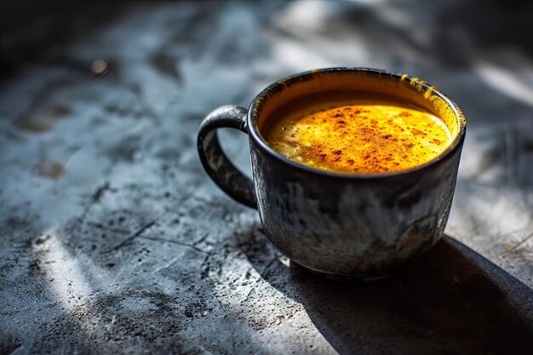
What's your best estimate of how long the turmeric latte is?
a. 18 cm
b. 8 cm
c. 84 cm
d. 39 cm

b. 8 cm

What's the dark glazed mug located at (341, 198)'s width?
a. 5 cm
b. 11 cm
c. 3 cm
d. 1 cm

b. 11 cm

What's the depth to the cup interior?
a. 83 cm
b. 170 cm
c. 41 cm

c. 41 cm

